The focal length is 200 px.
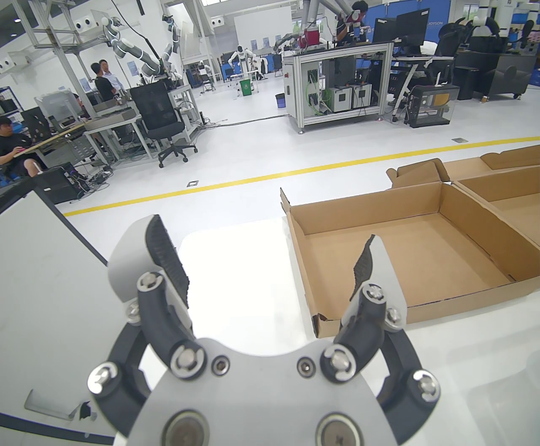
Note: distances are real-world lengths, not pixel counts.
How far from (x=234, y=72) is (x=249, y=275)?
7.652 meters

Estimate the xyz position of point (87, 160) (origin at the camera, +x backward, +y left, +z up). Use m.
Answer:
(-3.650, 3.338, 1.230)

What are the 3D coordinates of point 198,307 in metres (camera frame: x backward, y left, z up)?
(-0.348, 0.112, -0.142)

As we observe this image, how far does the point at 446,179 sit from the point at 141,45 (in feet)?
15.950

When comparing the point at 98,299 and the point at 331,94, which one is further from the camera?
the point at 331,94

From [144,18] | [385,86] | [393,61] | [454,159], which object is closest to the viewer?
[454,159]

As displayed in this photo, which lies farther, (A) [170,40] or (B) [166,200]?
(A) [170,40]

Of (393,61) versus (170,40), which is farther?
(170,40)

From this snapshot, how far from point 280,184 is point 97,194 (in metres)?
2.579

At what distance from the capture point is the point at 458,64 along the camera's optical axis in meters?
2.799

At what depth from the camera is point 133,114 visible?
3.006m

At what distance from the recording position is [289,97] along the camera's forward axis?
298.5cm

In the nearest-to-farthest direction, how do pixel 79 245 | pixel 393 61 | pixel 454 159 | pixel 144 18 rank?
1. pixel 79 245
2. pixel 454 159
3. pixel 393 61
4. pixel 144 18

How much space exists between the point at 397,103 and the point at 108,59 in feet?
17.786

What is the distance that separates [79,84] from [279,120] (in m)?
3.500

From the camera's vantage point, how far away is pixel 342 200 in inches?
15.91

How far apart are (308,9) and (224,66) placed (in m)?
4.607

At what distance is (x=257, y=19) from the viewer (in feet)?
15.898

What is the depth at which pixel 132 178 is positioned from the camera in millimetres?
2845

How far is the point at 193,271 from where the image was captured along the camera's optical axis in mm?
411

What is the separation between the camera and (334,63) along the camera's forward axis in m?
2.759

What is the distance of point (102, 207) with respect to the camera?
237.6 cm

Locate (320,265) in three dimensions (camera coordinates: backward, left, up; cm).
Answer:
(-36.5, -10.5, -7.1)
